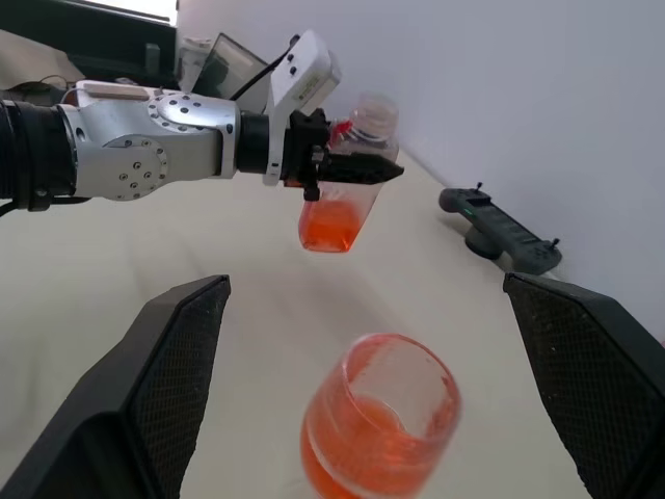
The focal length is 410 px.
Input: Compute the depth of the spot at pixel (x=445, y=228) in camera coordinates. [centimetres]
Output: 69.2 cm
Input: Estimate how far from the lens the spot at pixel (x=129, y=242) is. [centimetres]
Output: 45.3 cm
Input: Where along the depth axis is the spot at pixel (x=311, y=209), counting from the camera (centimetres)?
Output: 37.5 cm
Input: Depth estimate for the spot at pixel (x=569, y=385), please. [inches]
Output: 3.0 in
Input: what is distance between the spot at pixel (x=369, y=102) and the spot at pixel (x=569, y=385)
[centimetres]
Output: 29.3 cm
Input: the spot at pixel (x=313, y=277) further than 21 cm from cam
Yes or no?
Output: yes
